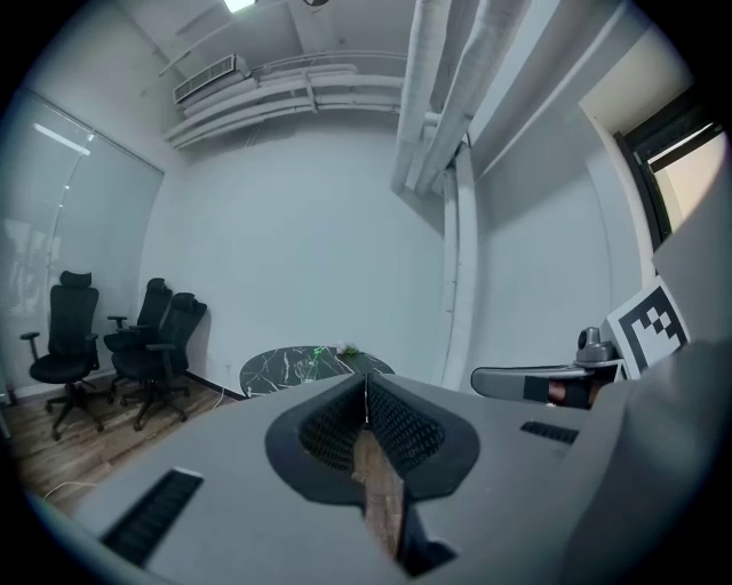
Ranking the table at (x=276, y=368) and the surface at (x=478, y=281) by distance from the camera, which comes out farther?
It's the surface at (x=478, y=281).

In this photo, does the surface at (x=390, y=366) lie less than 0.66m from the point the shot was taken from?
No.

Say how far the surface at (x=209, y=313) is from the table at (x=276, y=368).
1.24m or so.

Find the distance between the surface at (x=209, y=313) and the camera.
It's about 1.38m away.

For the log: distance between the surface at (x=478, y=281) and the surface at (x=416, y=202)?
I get 0.84m.

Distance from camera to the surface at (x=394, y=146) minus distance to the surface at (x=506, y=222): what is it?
That's about 0.64m.

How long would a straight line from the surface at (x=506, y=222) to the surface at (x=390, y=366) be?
Roughly 1.25m.

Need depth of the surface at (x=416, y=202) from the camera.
1.35m from the camera.

